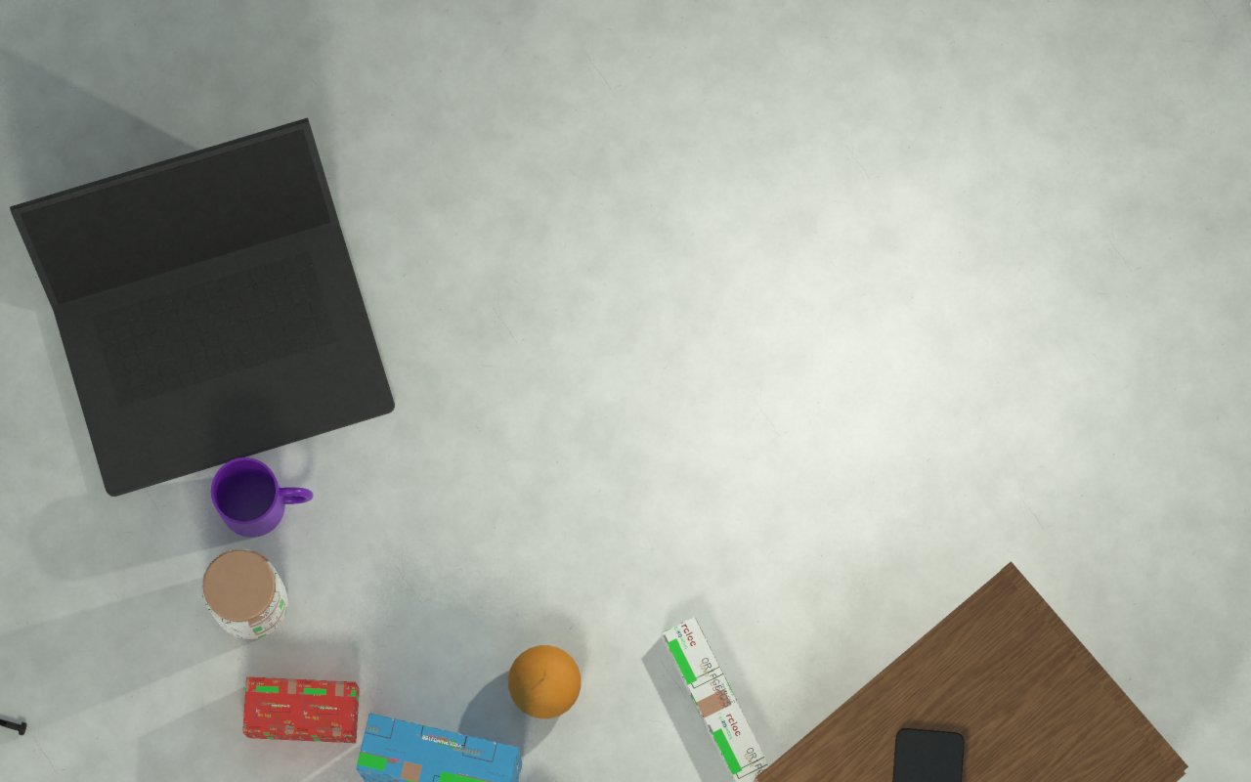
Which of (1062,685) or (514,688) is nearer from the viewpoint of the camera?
(1062,685)

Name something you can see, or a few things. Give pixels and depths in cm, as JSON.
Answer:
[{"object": "laptop", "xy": [206, 307], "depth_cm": 467.8}, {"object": "box", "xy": [714, 701], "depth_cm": 457.3}]

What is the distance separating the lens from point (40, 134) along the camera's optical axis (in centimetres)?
472.7

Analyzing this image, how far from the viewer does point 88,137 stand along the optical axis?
4727 millimetres

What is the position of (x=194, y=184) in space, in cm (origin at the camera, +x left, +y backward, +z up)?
(49.2, -454.7, 23.6)

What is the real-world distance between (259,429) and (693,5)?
0.72 m

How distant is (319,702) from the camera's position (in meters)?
4.54

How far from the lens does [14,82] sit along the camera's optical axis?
4.74 meters

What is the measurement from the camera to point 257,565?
4482 millimetres

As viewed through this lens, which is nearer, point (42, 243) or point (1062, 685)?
point (1062, 685)

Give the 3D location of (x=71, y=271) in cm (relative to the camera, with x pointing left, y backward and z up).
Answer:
(64.1, -462.1, 13.9)

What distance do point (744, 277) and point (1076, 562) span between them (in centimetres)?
51.3

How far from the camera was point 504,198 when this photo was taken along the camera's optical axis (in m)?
4.72

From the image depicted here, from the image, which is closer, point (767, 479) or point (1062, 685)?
point (1062, 685)

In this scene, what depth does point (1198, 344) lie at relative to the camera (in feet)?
15.39

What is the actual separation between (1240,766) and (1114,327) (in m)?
0.53

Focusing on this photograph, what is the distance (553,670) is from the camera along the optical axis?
14.898 feet

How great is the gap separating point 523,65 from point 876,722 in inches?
42.26
